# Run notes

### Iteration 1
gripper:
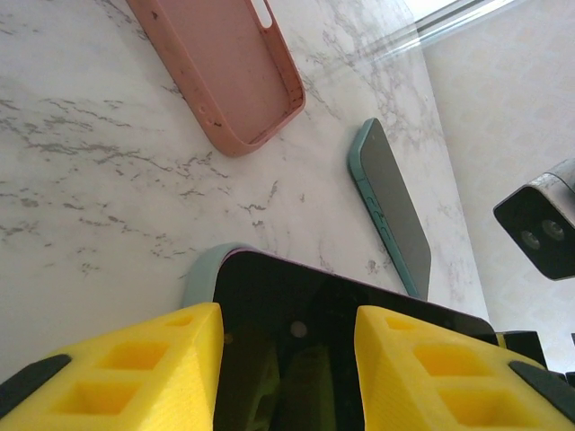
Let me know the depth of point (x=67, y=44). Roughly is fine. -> 93 mm

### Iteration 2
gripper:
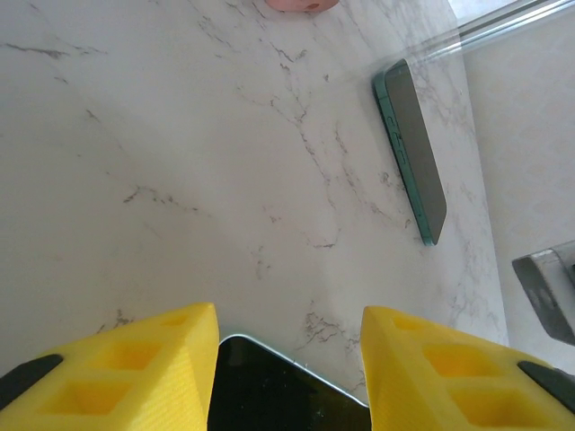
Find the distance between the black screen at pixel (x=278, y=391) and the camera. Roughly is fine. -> 114 mm
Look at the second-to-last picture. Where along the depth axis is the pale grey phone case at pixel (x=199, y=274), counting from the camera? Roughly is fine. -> 106 mm
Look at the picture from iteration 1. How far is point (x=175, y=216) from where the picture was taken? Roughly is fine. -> 110 mm
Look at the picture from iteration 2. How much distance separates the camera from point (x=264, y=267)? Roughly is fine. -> 134 mm
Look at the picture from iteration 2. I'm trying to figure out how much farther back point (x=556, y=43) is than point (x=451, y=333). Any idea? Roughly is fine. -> 517 mm
